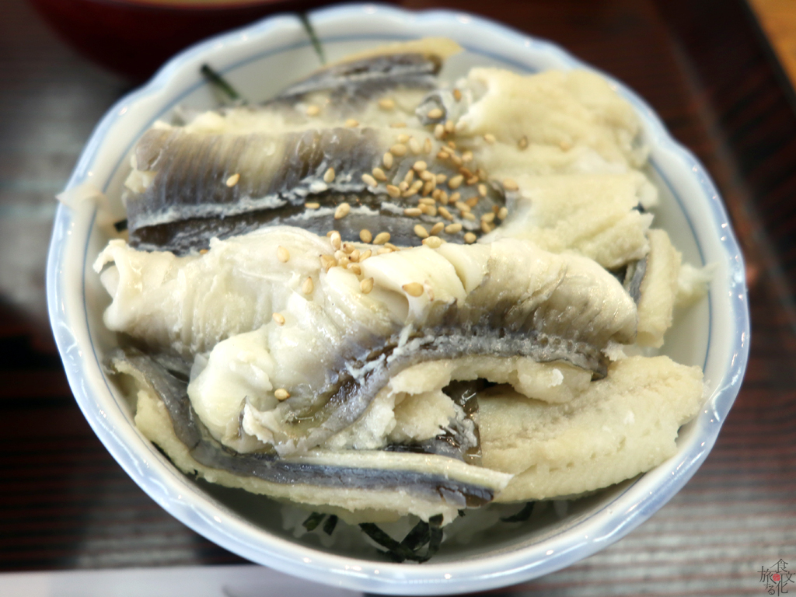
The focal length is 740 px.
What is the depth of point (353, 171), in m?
0.146
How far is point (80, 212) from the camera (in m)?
0.150
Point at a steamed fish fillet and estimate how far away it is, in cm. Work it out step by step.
Position in the image: (362, 324)
Edges: (107, 320), (633, 312)
Size in pixels = √((633 - 107)² + (320 - 312)²) = 526 px
True size ≈ 9.0 cm
Distance from the camera = focal length · true size / size in pixels = 740 · 9.0 / 526 = 12.7 cm
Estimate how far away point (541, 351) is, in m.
0.131
